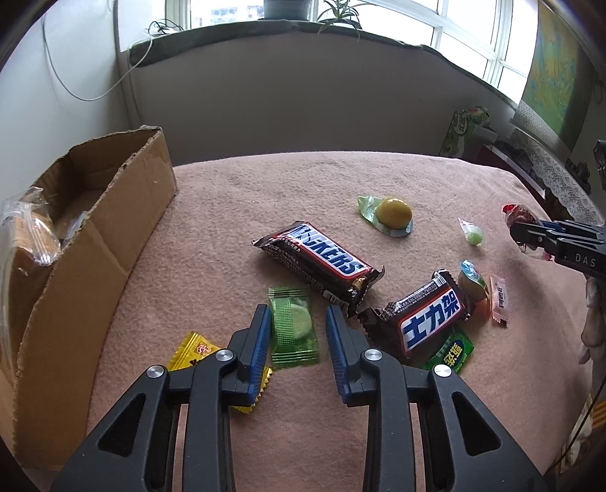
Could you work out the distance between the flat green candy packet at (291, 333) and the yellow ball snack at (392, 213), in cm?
approx. 11.6 centimetres
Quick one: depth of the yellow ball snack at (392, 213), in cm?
approx. 16.7 centimetres
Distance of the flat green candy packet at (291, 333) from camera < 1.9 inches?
no
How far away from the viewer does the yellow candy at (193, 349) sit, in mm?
approx. 102 millimetres
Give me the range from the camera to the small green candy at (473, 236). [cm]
approx. 16.5 centimetres
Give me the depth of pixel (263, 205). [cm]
approx. 18.0 centimetres
